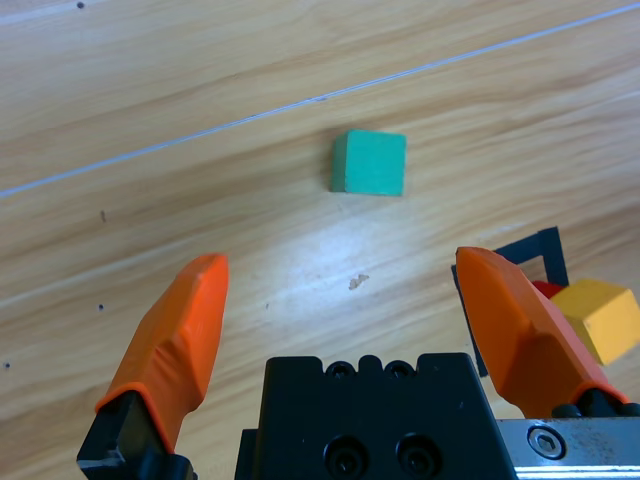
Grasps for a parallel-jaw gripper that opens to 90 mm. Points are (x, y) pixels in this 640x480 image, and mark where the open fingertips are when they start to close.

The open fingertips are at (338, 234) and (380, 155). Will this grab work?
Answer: No

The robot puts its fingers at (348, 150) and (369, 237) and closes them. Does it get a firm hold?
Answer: No

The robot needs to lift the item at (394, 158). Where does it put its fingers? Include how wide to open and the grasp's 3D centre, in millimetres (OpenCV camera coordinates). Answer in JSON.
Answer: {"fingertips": [[310, 158], [410, 168]], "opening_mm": 75, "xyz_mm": [31, -57, 284]}

